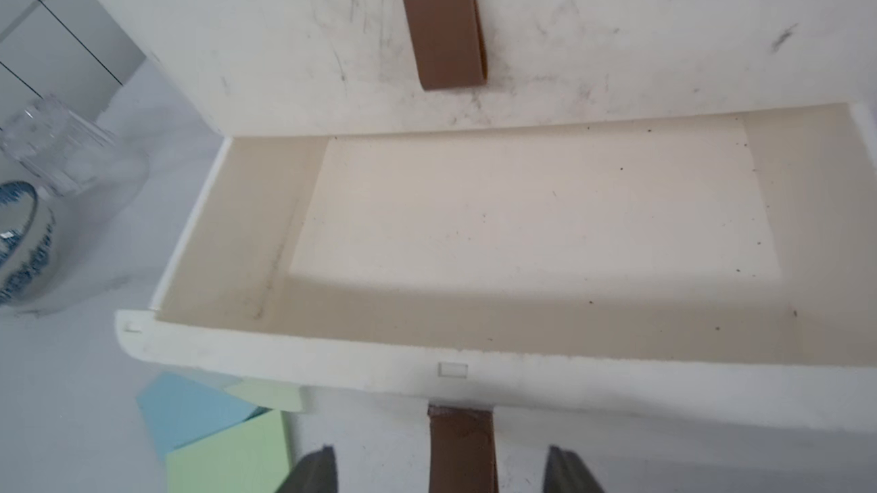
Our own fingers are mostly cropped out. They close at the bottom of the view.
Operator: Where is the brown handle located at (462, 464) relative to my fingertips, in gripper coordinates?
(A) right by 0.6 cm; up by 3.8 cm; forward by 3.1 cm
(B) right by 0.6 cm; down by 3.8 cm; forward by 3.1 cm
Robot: (B) right by 0.6 cm; down by 3.8 cm; forward by 3.1 cm
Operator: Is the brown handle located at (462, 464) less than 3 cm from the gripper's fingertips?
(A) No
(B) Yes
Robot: (A) No
